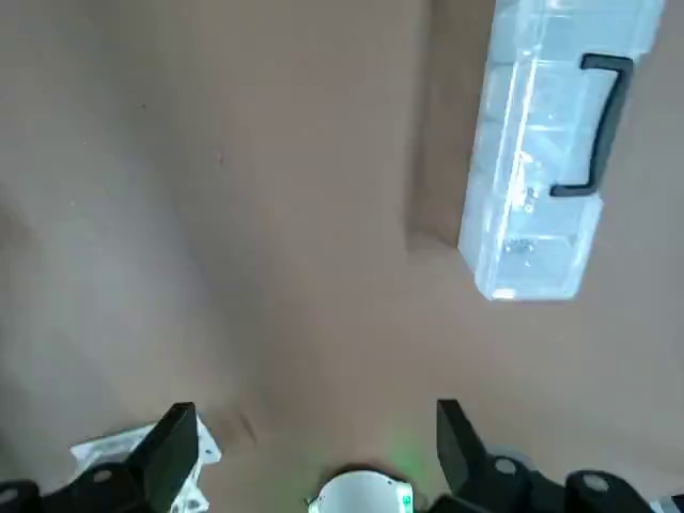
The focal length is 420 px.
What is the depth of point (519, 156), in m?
0.411
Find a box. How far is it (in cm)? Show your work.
Location: (546, 159)
Edge pixels: (476, 133), (610, 155)
Apparent span = sqrt((610 - 476)^2 + (155 - 133)^2) = 136 px
True span ≈ 13.9 cm
Distance = focal length * true span / apparent span = 420 * 13.9 / 136 = 42.9 cm
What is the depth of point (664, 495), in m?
0.761
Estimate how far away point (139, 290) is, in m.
0.558
